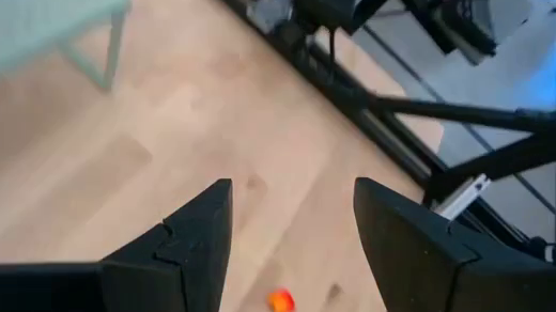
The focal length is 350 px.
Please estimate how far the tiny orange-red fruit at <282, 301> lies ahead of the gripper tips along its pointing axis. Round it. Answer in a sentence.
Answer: The remaining forward travel before the fingers are even with the tiny orange-red fruit at <282, 301> is 20 centimetres.
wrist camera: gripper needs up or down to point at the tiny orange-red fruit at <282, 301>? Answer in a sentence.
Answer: In the gripper's camera frame, the direction toward the tiny orange-red fruit at <282, 301> is down.
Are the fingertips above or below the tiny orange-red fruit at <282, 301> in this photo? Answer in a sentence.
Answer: In the photo, the fingertips are above the tiny orange-red fruit at <282, 301>.
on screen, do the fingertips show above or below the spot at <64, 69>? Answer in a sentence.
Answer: The fingertips appear below the spot at <64, 69> in the frame.
